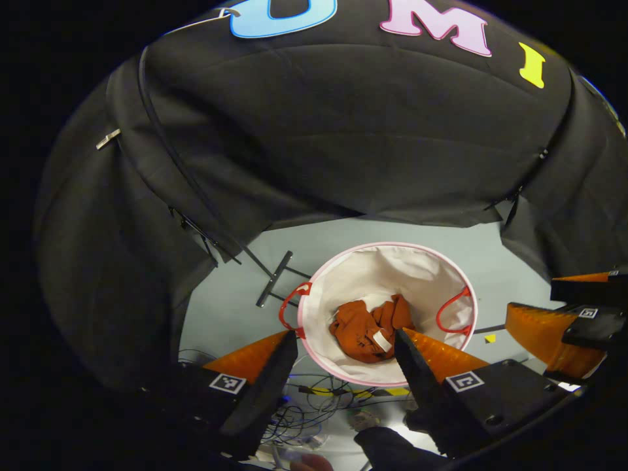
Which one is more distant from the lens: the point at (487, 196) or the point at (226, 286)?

the point at (226, 286)

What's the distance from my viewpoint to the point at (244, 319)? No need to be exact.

The camera is 939mm from the point at (244, 319).

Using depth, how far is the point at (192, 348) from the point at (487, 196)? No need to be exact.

Close to 1904mm.

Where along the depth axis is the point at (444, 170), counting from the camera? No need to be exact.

669mm from the camera.

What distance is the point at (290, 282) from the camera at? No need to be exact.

996mm, roughly.

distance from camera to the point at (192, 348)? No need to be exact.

921mm, roughly.

